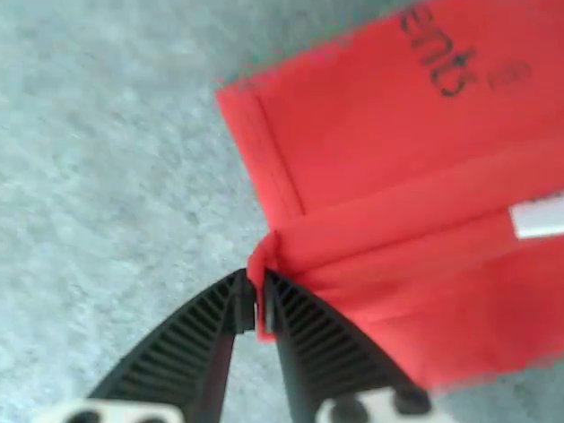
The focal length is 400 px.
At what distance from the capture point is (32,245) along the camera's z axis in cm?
19.9

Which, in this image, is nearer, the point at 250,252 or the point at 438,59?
the point at 438,59

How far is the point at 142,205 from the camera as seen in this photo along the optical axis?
0.190 metres

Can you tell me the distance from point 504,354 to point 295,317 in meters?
0.110

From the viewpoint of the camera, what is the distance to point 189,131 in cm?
18.1

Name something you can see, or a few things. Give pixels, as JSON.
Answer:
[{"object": "red shirt", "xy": [398, 202]}]

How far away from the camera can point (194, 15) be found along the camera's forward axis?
169 millimetres

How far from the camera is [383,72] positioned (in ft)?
0.519

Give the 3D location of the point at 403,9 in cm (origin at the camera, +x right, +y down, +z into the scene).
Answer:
(4.8, -7.9, 16.0)

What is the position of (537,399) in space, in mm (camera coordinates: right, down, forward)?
(129, 95, 203)

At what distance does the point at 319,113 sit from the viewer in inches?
6.40

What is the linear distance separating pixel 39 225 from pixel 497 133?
207 millimetres

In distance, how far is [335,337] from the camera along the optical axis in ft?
0.321

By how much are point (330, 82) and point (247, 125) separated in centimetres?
3.7

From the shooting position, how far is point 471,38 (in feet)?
0.504

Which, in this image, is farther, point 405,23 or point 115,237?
point 115,237

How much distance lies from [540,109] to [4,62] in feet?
0.732
